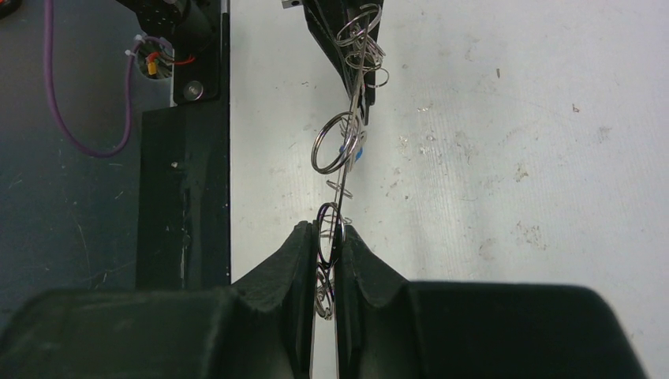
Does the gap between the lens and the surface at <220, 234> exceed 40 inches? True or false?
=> False.
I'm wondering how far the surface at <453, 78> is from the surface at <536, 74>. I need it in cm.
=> 9.3 centimetres.
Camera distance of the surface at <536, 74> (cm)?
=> 39.6 centimetres.
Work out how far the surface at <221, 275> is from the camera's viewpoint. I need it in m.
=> 0.428 metres.
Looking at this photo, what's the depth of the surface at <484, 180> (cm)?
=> 38.6 centimetres.
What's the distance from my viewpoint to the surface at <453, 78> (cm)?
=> 41.5 centimetres.
